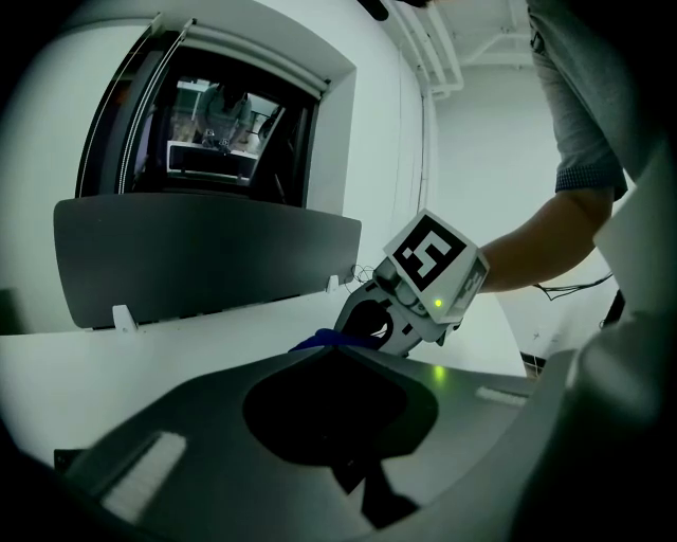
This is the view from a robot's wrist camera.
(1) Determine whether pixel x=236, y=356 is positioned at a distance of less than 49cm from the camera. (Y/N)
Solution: Y
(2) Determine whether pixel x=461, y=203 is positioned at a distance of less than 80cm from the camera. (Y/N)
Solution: N
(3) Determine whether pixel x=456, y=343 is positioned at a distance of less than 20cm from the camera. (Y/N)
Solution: N
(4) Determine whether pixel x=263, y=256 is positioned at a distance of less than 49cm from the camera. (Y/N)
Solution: Y
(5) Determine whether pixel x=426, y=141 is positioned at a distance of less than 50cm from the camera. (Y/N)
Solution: N
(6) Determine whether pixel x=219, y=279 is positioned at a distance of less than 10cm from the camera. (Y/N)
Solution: N
